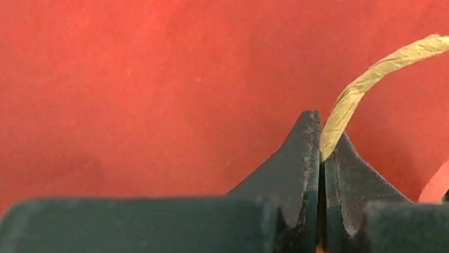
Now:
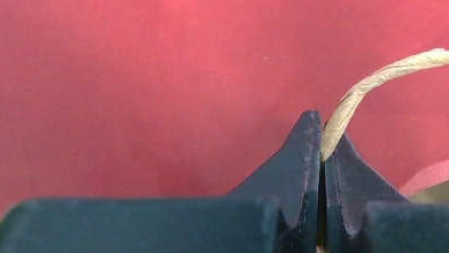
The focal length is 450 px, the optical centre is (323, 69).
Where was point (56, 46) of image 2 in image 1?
out of view
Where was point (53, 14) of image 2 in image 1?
out of view
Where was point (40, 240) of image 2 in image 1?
on the gripper
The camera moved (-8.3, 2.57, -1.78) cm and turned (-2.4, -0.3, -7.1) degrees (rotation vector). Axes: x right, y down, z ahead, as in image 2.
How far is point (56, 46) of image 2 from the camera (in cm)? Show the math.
Match in image 1: out of view, so can't triangulate
Estimated depth ≈ 19.7 cm
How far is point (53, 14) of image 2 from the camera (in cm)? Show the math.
Match in image 1: out of view, so can't triangulate
Estimated depth ≈ 20.5 cm
